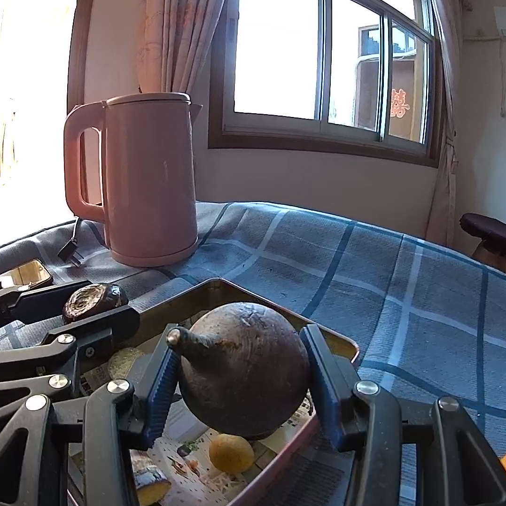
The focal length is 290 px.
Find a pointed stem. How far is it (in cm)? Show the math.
Location: (195, 346)
Edge pixels: (166, 338), (220, 359)
Apparent size = sqrt((220 - 166)**2 + (359 - 338)**2) = 58 px
True size ~ 1.8 cm
Depth = focal length * true size / apparent size = 290 * 1.8 / 58 = 9.0 cm
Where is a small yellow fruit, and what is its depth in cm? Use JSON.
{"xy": [231, 453], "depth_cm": 13.4}
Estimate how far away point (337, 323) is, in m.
0.28
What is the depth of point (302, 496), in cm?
12.3
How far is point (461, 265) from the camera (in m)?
0.29
